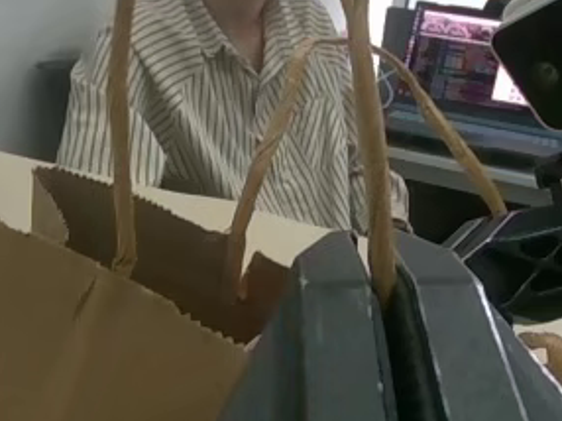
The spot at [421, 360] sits 7.0 centimeters from the camera.
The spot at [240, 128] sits 106.5 centimeters from the camera.
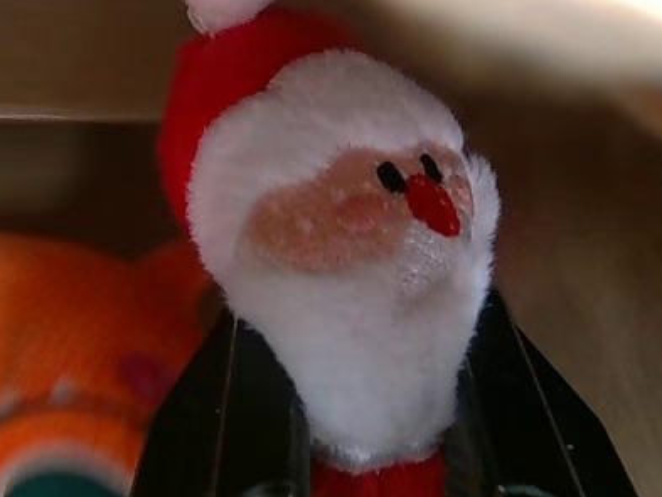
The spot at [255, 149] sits 7.7 centimeters from the camera.
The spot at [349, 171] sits 7.4 centimeters from the camera.
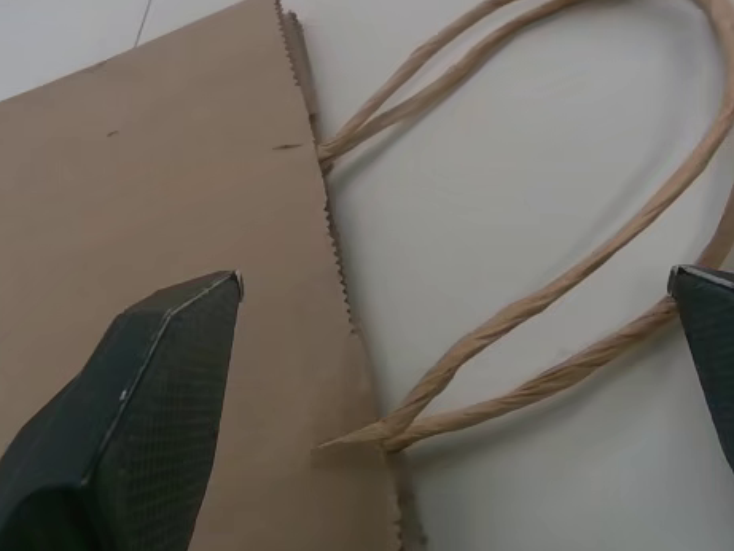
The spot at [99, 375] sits 6.6 centimeters from the camera.
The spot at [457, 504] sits 10.2 centimeters from the camera.
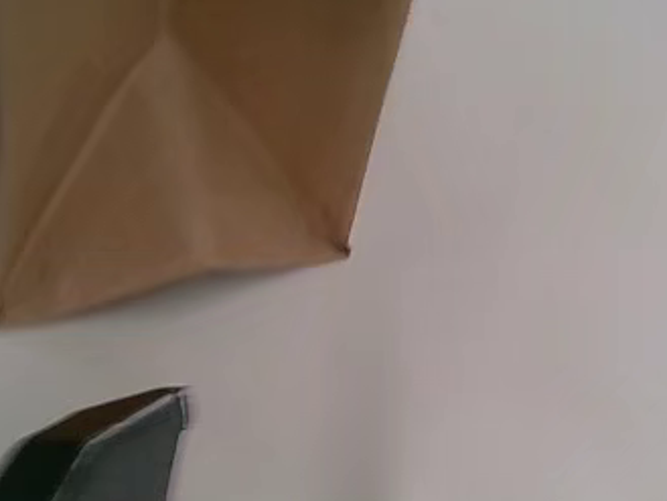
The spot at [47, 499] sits 6.6 centimeters from the camera.
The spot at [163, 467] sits 9.5 centimeters from the camera.
